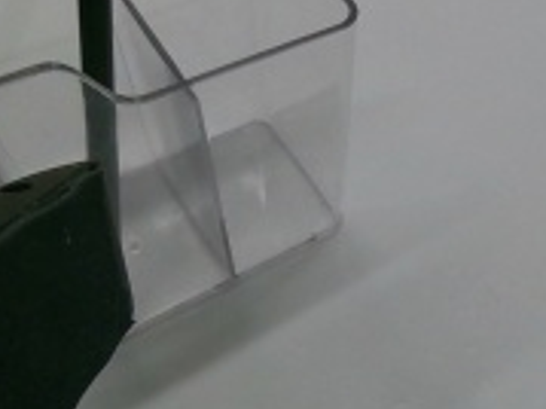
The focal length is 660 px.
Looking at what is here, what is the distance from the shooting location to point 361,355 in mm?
198

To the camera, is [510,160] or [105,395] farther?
[510,160]

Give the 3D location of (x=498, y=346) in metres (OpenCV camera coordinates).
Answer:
(0.070, 0.044, 0.196)

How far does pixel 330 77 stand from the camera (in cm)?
16.5

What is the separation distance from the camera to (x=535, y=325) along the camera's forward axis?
0.199 metres

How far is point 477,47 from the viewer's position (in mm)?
277

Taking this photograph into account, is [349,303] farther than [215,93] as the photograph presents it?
Yes

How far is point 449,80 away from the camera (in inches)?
10.45

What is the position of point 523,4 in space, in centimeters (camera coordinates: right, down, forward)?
(11.4, -9.2, 29.3)

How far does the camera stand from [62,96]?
0.131 meters

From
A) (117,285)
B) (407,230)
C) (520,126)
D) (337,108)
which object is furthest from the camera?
(520,126)

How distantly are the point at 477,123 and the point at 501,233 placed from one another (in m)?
0.052

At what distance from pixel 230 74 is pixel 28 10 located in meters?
0.179

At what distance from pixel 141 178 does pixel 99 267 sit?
0.072m

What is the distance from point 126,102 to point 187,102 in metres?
0.013

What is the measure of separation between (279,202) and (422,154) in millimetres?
74

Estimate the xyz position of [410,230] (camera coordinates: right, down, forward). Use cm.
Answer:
(4.7, 0.9, 22.4)

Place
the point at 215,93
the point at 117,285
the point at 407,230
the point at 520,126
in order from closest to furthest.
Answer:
the point at 117,285, the point at 215,93, the point at 407,230, the point at 520,126

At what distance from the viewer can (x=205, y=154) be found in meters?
0.163

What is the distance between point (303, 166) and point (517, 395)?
93mm

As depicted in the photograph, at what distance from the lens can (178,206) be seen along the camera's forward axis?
0.172 metres

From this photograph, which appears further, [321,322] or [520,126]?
[520,126]

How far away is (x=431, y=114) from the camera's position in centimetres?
25.5
